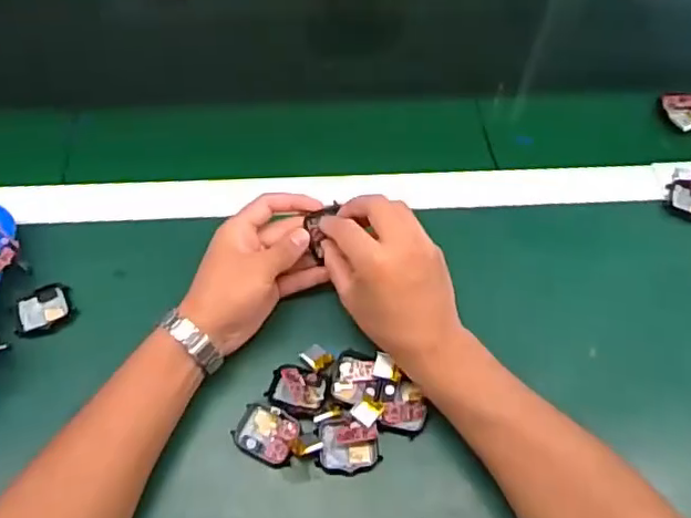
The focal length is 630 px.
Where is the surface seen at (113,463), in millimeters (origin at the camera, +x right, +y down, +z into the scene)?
(-156, 137, 424)

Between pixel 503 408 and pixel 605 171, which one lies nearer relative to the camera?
pixel 503 408

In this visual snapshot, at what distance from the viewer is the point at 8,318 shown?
1.652 feet

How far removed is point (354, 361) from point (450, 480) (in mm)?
112

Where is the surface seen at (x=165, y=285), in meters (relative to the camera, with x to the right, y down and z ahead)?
(-0.167, 0.024, 0.585)

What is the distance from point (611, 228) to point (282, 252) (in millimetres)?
296

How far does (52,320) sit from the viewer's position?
20.10 inches

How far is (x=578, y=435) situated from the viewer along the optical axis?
0.408 metres

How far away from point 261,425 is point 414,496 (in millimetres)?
122

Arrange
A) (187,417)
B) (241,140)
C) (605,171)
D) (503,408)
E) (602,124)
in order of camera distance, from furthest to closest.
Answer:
(602,124)
(241,140)
(605,171)
(187,417)
(503,408)

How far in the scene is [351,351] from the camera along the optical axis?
1.627ft

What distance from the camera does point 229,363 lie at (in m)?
0.488

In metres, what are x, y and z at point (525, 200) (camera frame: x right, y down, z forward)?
(0.173, -0.056, 0.606)

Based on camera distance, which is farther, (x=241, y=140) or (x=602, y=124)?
(x=602, y=124)

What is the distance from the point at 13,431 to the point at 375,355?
0.959 ft

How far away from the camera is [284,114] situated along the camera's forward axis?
0.861 meters

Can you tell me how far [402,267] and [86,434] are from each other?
0.238 m

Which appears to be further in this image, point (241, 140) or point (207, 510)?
point (241, 140)

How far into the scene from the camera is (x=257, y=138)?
85.3 centimetres

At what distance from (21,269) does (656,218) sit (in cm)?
54.8

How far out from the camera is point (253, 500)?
44.7cm

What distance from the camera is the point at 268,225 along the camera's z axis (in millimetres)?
499

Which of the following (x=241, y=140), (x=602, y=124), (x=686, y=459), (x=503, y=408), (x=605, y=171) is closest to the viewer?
(x=503, y=408)
